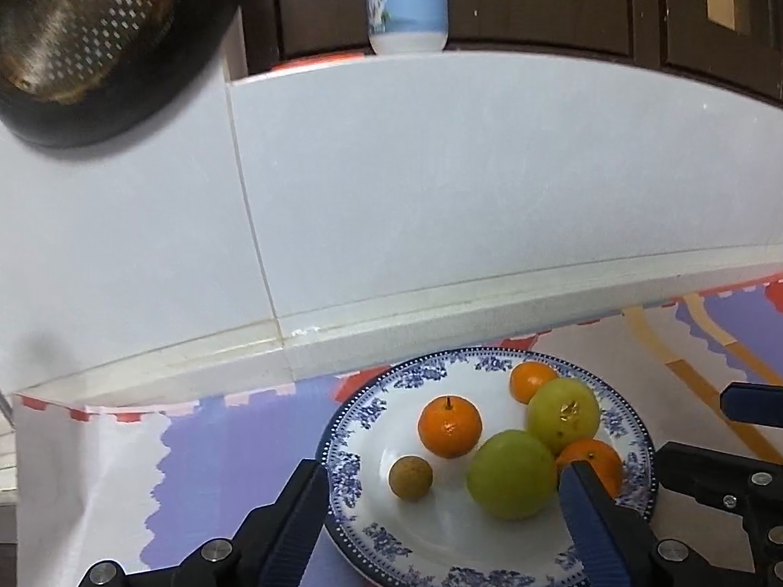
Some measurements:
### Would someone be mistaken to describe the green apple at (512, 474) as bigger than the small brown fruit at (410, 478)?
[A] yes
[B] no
B

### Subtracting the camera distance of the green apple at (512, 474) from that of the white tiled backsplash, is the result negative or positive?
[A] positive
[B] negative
A

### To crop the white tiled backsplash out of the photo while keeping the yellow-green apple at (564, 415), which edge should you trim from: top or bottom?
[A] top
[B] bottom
A

